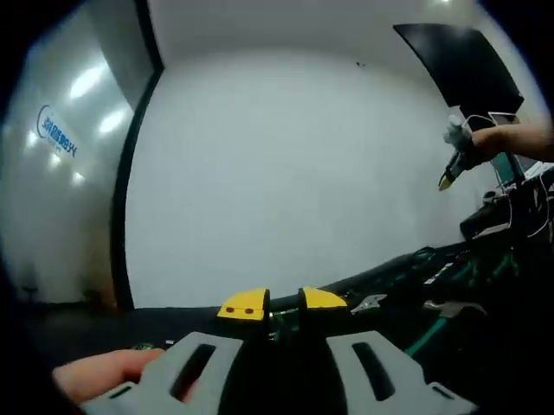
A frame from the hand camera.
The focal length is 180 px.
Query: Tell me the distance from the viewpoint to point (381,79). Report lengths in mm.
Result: 1175 millimeters
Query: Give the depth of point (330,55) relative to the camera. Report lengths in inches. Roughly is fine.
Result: 46 inches
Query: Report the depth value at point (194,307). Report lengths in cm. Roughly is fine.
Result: 54 centimeters
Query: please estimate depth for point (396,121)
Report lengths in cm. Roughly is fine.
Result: 100 centimeters
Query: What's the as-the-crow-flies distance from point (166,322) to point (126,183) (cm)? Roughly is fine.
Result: 64 centimeters
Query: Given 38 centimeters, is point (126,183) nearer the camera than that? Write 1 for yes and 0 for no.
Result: 0
